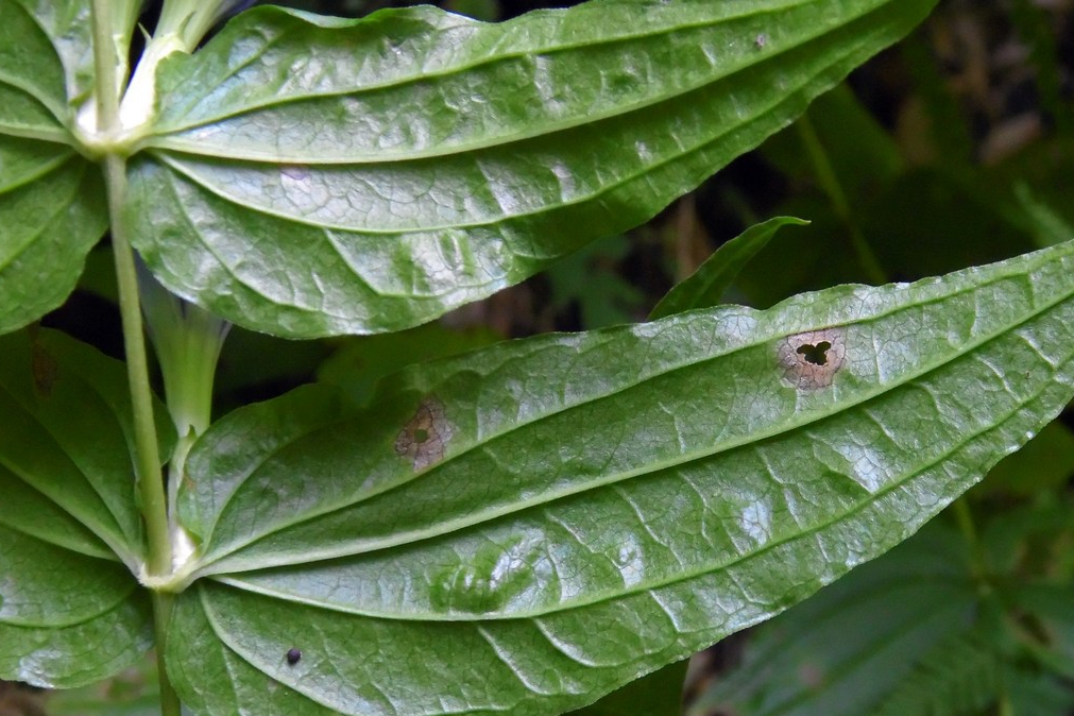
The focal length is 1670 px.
How far from the leaf midrib @ (796,422) is the green stem @ (139,378)? (Unit: m) Just the number.
Answer:
0.044
